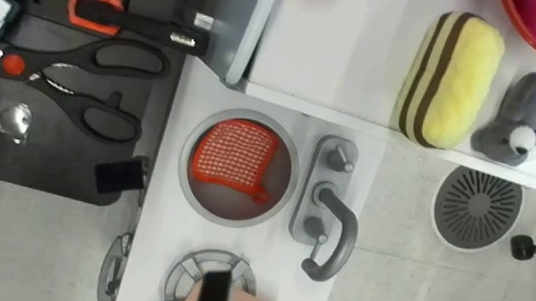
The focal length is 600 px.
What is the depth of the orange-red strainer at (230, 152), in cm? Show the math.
Real size ≈ 10.2 cm
Edges: (200, 141), (267, 166)
Apparent size = sqrt((267 - 200)^2 + (166 - 141)^2) = 72 px
Depth = focal length * real size / apparent size = 600 * 10.2 / 72 = 85.0 cm
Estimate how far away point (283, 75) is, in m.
0.401
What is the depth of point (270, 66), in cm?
39.7
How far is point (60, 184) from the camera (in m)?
0.516
